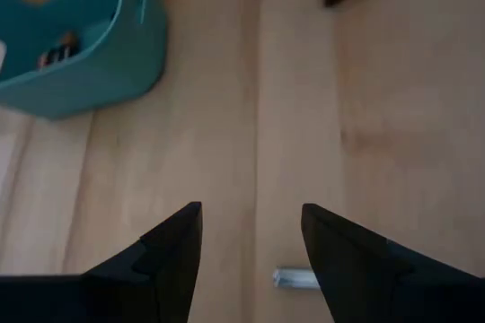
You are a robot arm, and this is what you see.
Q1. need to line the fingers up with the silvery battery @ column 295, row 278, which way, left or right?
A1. right

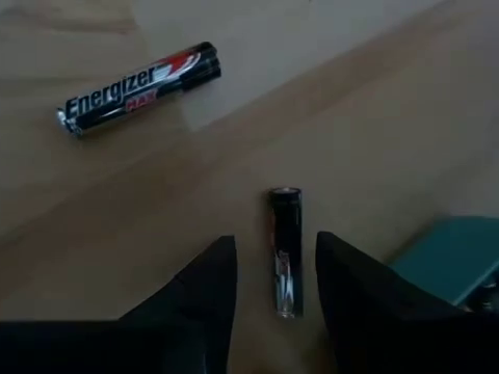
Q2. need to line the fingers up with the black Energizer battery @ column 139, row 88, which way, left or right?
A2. left

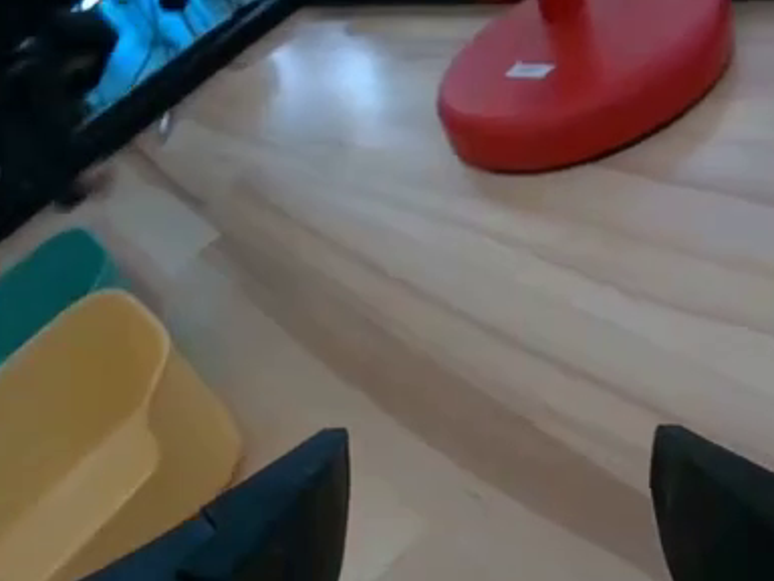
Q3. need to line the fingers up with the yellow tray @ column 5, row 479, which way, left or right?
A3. left

